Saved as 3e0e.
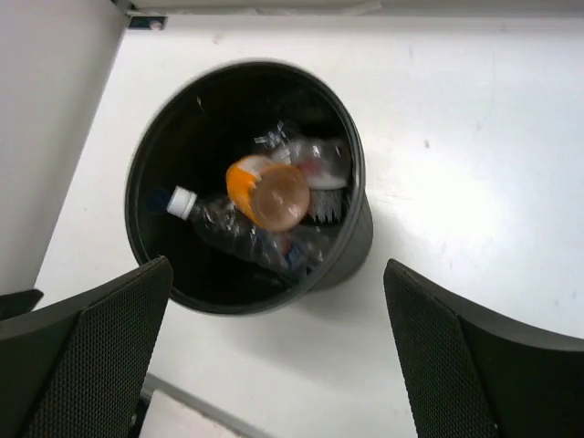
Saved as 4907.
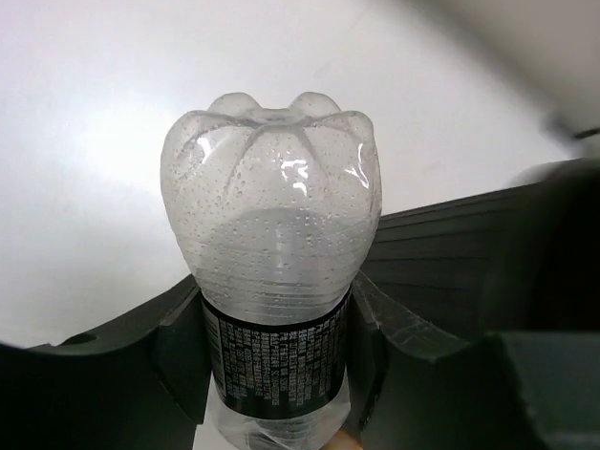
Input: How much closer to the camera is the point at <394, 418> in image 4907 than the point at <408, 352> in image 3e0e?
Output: 5.3 cm.
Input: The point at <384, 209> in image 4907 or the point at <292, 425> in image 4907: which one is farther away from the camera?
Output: The point at <384, 209> in image 4907.
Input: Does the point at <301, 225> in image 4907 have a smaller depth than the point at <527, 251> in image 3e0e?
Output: Yes.
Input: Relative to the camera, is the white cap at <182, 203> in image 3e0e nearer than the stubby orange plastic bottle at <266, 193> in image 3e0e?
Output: No.
